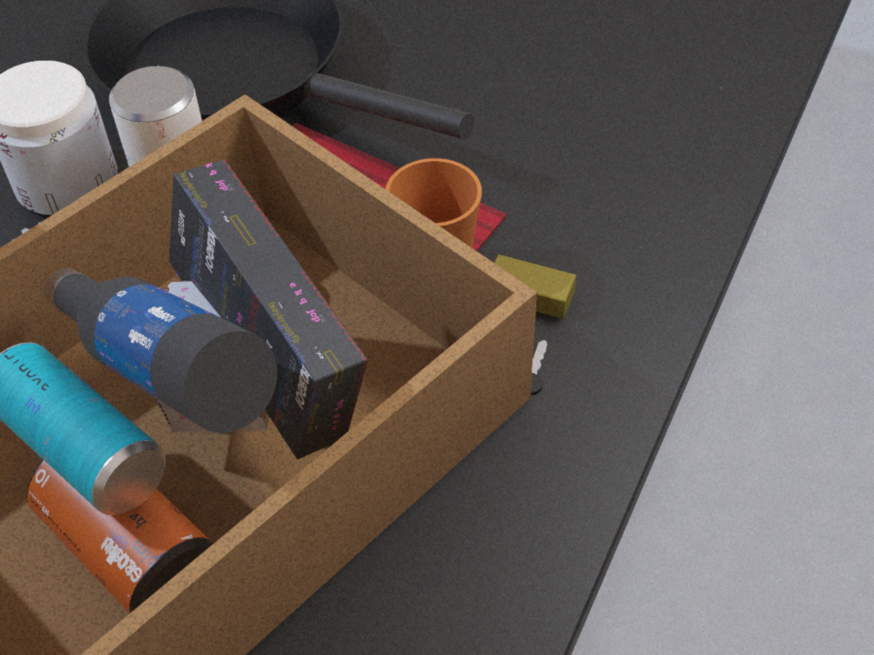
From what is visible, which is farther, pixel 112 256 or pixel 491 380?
pixel 112 256

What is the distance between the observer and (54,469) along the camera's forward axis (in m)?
0.735

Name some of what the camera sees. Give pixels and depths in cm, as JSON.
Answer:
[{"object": "bottle", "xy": [169, 347], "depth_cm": 66.2}, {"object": "jar", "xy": [51, 136], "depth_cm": 94.5}]

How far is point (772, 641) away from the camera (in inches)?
55.29

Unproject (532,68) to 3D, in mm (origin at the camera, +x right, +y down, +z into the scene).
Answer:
(91, -246, 1120)

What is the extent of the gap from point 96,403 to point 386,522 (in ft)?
0.687

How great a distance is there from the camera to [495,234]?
0.984 m

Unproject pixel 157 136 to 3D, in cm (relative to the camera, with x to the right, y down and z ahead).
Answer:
(-21.7, -14.9, 91.4)

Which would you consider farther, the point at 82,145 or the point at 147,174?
the point at 82,145

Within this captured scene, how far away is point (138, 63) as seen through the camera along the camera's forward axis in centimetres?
113.3

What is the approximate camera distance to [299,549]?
72.8cm

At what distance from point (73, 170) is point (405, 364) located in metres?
0.329

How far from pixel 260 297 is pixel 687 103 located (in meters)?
0.527

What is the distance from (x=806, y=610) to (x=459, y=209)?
789 mm

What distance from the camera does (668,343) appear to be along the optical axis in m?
0.906

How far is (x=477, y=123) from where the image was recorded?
3.518 ft

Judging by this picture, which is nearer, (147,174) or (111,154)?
(147,174)

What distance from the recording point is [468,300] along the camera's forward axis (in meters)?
0.832
